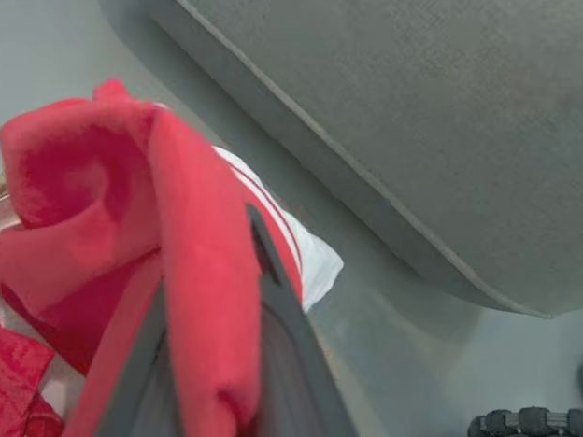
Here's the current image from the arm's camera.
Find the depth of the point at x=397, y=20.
12.4 in.
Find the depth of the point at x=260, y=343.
2.8 in.
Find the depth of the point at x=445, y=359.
20.9 in.
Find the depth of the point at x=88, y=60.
17.9 in.
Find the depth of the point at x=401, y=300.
21.0 in.
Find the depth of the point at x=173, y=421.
2.4 in.
